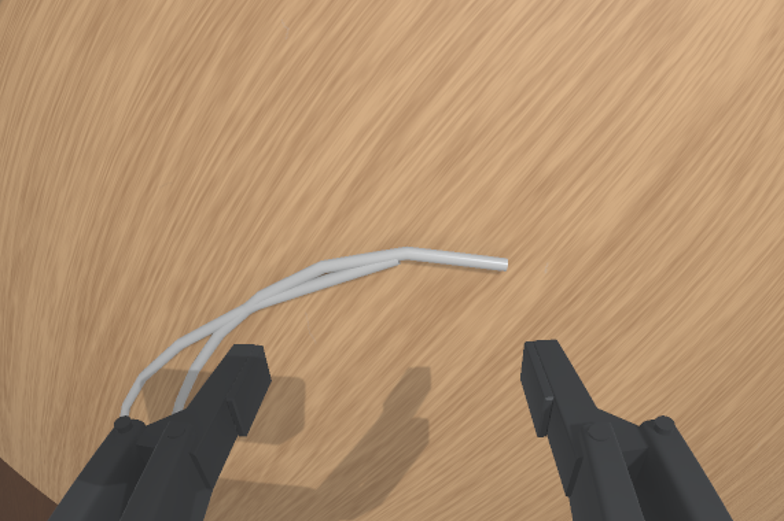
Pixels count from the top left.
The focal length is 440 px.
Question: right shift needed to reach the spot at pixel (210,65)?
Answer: no

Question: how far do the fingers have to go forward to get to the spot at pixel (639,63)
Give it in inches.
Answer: 3 inches

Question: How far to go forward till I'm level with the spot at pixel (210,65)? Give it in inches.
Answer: 3 inches

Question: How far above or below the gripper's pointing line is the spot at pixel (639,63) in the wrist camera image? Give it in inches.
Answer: up: 3 inches

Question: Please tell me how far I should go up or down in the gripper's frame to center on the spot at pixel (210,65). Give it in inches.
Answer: up: 3 inches

